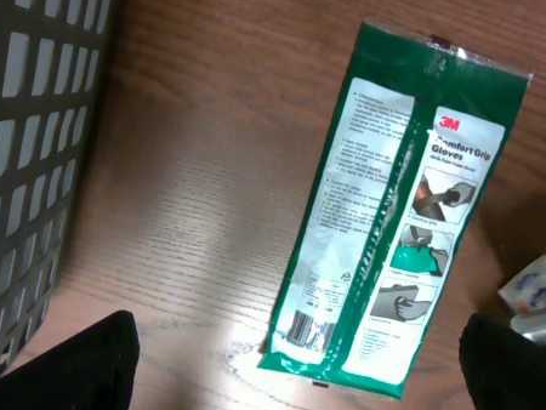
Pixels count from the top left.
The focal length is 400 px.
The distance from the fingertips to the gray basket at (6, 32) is 0.153 m.
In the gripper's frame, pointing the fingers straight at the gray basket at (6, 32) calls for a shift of 0.109 m to the left and 0.062 m up.
